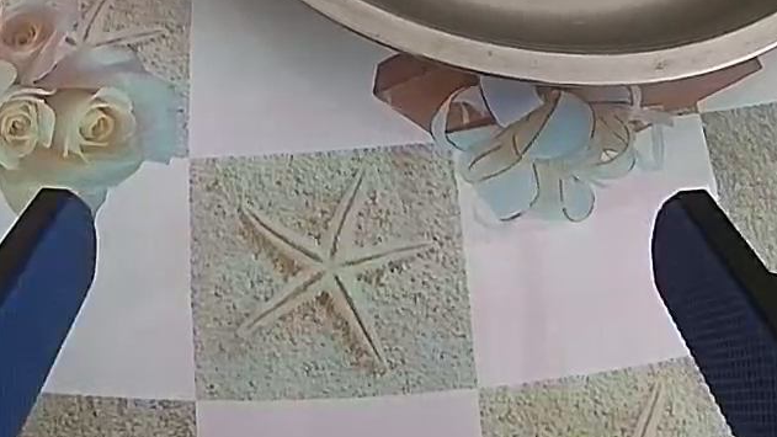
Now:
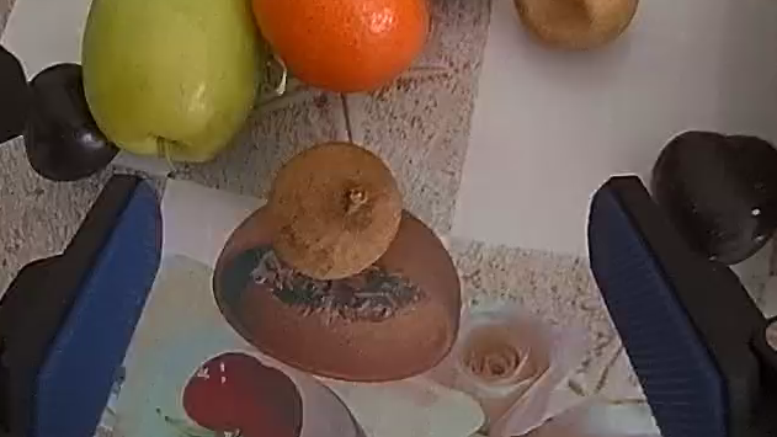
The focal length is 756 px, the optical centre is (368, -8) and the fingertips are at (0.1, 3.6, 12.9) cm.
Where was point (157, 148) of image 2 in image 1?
out of view
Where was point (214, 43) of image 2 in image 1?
out of view
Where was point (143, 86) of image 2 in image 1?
out of view
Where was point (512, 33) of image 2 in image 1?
out of view
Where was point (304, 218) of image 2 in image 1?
out of view
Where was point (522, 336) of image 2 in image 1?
[36, 17]
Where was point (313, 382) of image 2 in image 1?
out of view
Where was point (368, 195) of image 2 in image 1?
out of view
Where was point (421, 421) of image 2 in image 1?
out of view
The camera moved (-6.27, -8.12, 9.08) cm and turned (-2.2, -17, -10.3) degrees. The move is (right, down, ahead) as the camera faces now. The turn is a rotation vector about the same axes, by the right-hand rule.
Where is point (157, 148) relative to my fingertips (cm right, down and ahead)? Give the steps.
In image 1: out of view, so can't triangulate
Depth ≈ 15.1 cm
Right of the camera ≈ -4.4 cm
Down from the camera ≈ 3.2 cm
From the fingertips = (right, down, depth) - fingertips = (-4.4, 3.2, 15.1) - (0.1, 3.6, 12.9) = (-4.5, -0.4, 2.2) cm
Would closing now pinch that exact spot? no
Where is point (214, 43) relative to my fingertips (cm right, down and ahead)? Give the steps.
In image 1: out of view, so can't triangulate
Depth ≈ 14.5 cm
Right of the camera = (x - centre x) × depth / focal length = (214 - 368) × 14.5 / 756 = -3.0 cm
Down from the camera = (y - centre y) × depth / focal length = (43 - (-8)) × 14.5 / 756 = 1.0 cm
From the fingertips = (right, down, depth) - fingertips = (-3.0, 1.0, 14.5) - (0.1, 3.6, 12.9) = (-3.1, -2.6, 1.6) cm
Would closing now pinch that exact spot? no
